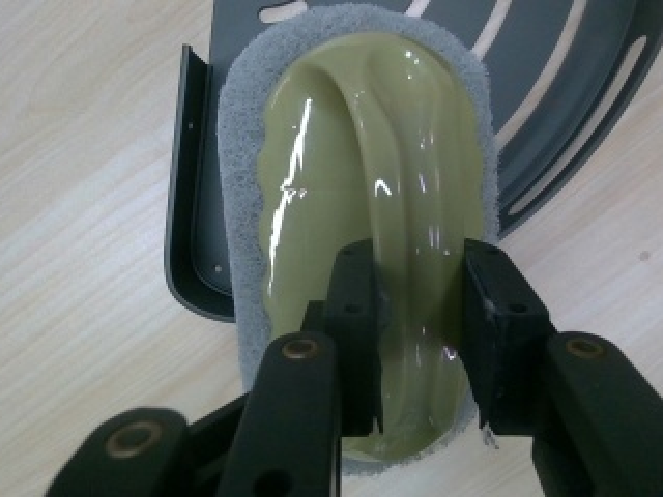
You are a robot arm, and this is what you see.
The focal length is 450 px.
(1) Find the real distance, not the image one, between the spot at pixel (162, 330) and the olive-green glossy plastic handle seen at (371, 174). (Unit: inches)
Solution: The distance is about 8.1 inches.
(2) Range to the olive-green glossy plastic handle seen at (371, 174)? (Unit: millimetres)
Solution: Estimated at 95 millimetres.
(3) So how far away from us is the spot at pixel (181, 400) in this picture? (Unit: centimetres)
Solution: Its depth is about 26.8 centimetres.
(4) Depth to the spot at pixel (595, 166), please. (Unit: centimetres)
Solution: Its depth is about 24.7 centimetres.
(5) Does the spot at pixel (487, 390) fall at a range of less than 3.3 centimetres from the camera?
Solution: no
